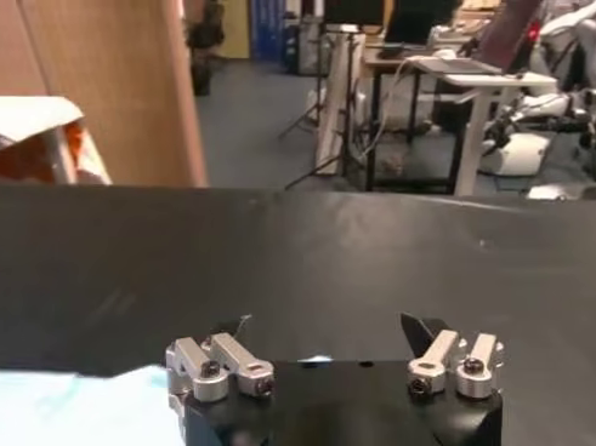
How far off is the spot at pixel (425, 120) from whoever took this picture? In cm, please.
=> 366.7 cm
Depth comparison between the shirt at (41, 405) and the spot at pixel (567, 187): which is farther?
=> the spot at pixel (567, 187)
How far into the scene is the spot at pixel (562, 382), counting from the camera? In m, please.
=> 0.280 m
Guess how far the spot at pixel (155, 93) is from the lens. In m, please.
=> 1.840 m
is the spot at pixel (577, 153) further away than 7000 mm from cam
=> no
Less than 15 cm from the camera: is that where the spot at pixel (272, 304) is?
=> no
